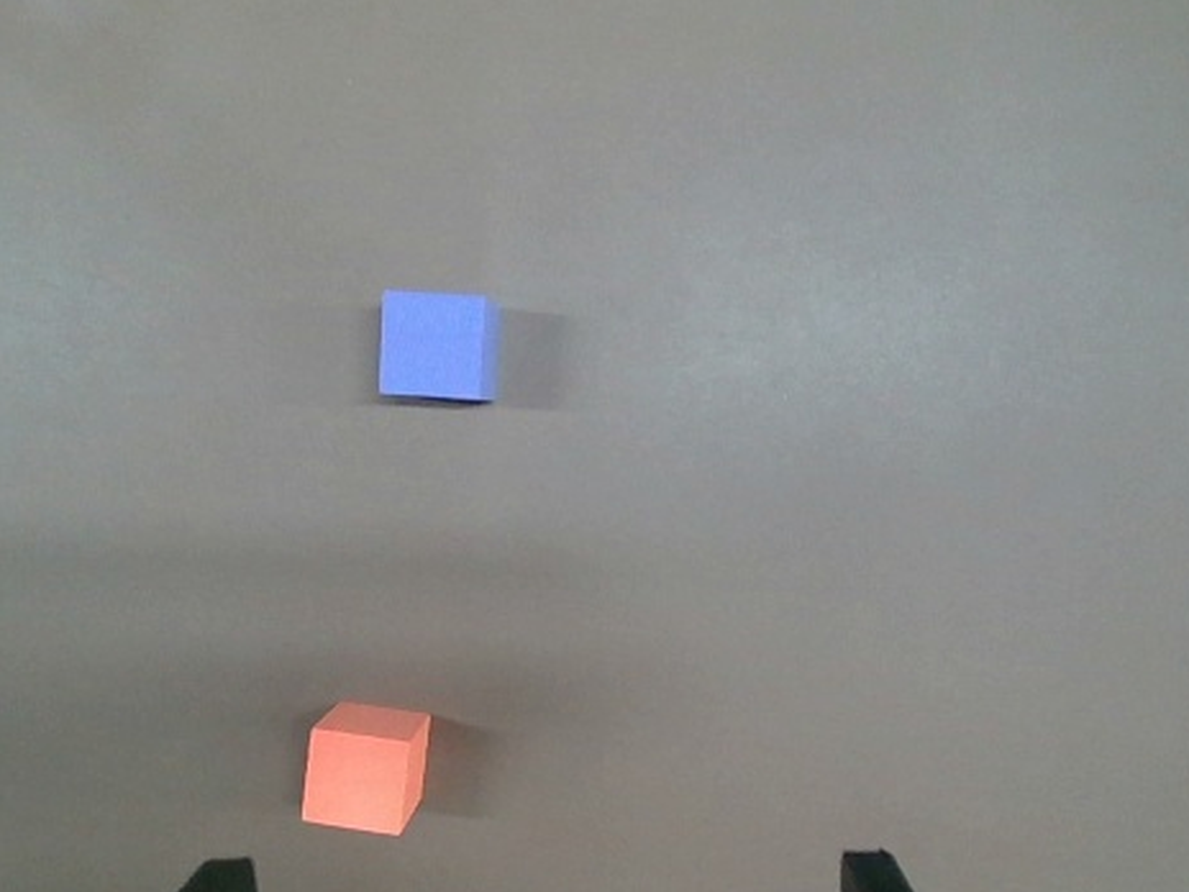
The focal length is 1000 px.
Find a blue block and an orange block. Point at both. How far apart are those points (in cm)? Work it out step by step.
Blue block: pixel (442, 339), depth ≈ 57.4 cm
Orange block: pixel (367, 752), depth ≈ 60.6 cm
Offset across the image ≈ 25.2 cm
Depth offset = 60.6 − 57.4 = 3.2 cm
Straight-line distance = √(offset across the image² + depth offset²) = √(25.2² + 3.2²) = 25.4 cm
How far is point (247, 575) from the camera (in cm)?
65.9
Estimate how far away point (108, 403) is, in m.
0.65
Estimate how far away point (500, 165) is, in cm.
62.1
